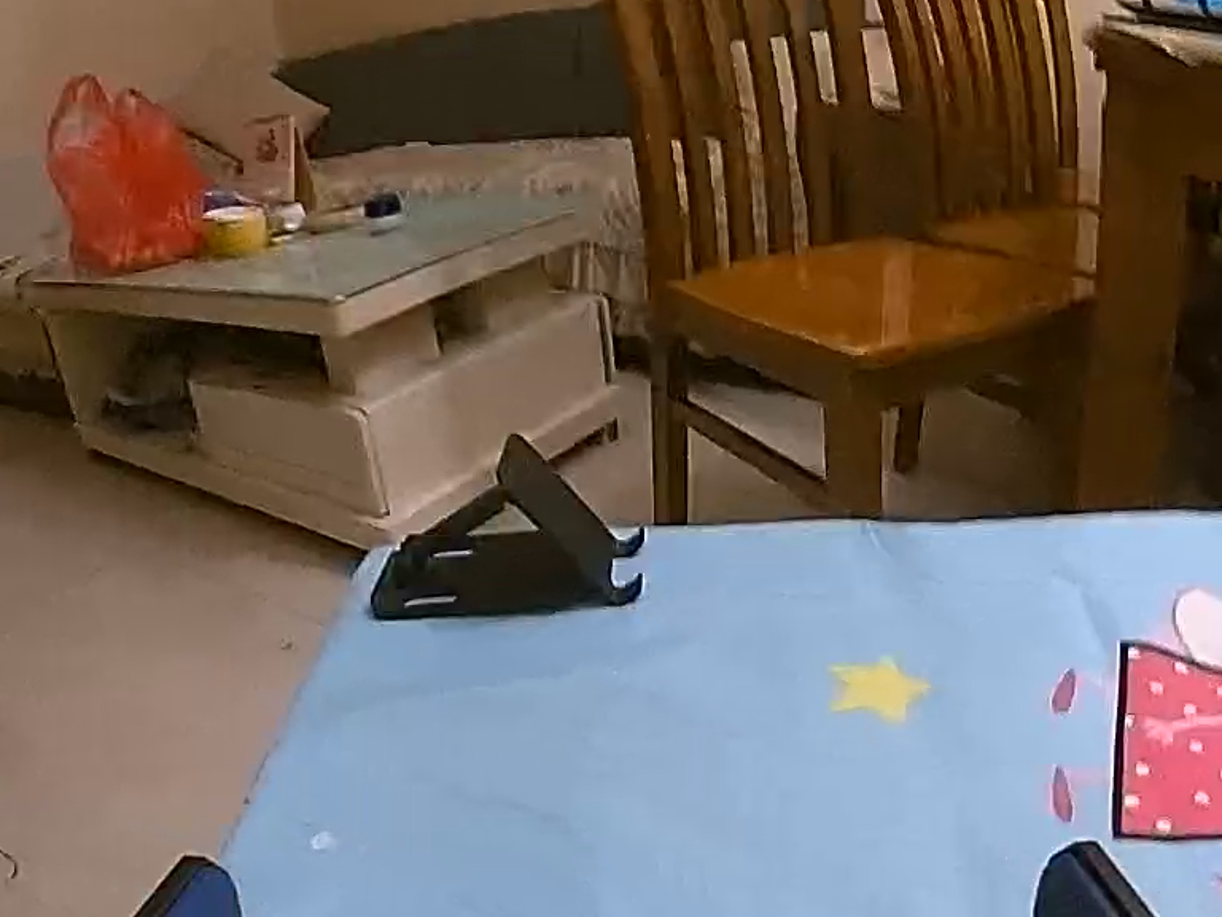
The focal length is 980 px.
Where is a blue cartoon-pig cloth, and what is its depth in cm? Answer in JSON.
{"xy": [707, 844], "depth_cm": 37.1}
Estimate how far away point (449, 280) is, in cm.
140.8
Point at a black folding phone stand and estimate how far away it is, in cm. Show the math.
Location: (516, 550)
Endpoints: (504, 443), (507, 616)
Apparent span = √((507 − 504)² + (616 − 443)²) = 173 px
Real span ≈ 9.2 cm
Distance from the camera = focal length × real span ÷ apparent span = 980 × 9.2 ÷ 173 = 52.1 cm
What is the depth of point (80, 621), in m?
1.47
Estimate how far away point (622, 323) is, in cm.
193.9
